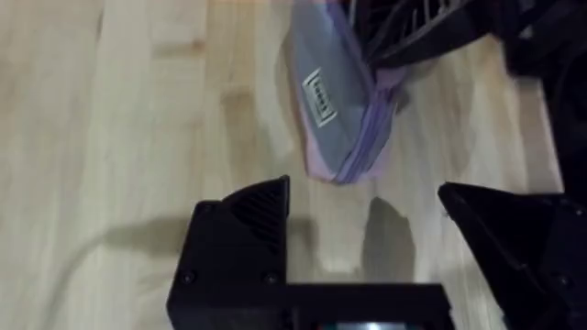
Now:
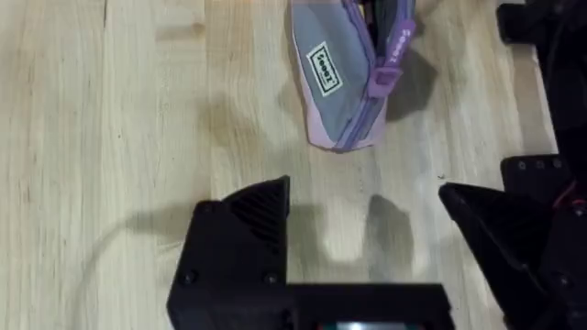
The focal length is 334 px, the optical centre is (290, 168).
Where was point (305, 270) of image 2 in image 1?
hidden
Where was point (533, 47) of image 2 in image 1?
[539, 81]
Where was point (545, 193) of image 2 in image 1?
hidden
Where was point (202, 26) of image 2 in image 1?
[201, 44]
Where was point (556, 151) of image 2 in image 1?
[562, 190]
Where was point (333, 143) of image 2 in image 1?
[333, 174]
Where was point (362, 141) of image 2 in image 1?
[364, 174]
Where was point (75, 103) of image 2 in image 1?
[60, 120]
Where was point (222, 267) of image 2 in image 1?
on the gripper
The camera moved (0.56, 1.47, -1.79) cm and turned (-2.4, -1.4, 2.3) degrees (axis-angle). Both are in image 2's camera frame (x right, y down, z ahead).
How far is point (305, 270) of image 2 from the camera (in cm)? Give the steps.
In image 1: hidden, so can't triangulate
Depth ≈ 29.5 cm
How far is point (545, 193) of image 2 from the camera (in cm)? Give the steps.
In image 1: hidden, so can't triangulate
Depth ≈ 32.9 cm
